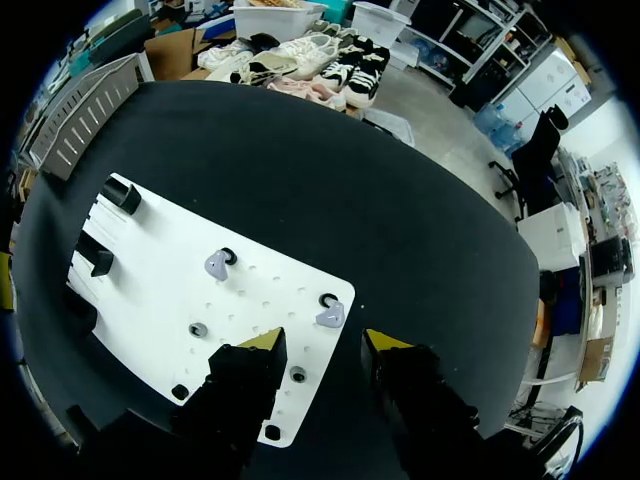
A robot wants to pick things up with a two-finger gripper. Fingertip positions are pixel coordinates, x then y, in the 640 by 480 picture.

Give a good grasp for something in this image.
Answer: [[201, 273], [247, 267]]

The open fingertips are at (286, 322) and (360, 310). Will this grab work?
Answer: Yes

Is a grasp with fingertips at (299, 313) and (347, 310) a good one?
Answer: Yes

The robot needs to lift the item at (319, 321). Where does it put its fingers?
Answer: [[293, 302], [354, 325]]

